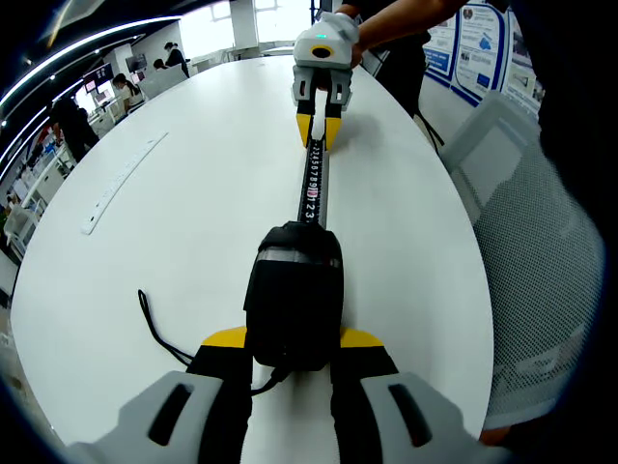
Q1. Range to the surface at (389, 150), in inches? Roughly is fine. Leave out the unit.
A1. 11

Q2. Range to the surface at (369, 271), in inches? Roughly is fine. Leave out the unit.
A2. 7

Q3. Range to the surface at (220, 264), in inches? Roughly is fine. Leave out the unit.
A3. 7

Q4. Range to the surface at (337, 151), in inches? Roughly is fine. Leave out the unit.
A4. 11

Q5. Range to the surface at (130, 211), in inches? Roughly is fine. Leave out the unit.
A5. 9

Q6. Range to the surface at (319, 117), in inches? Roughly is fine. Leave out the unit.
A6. 14

